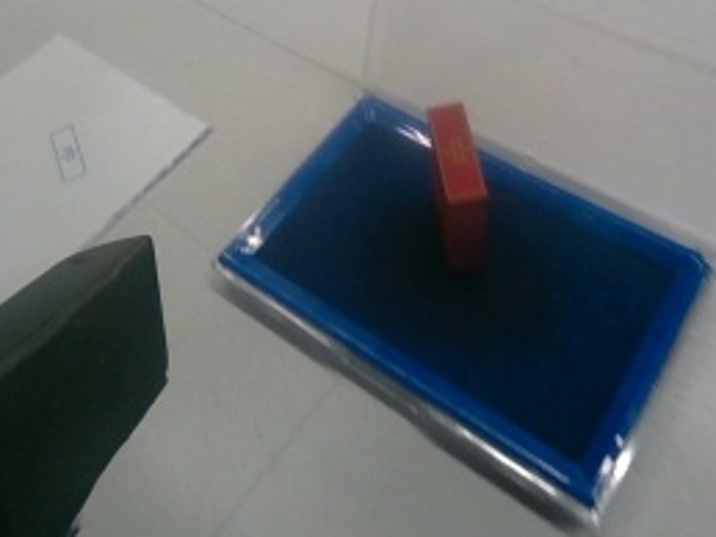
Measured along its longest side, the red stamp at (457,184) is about 0.052 metres.
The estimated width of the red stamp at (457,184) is 0.012 metres.
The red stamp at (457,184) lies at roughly 0.154 metres from the camera.
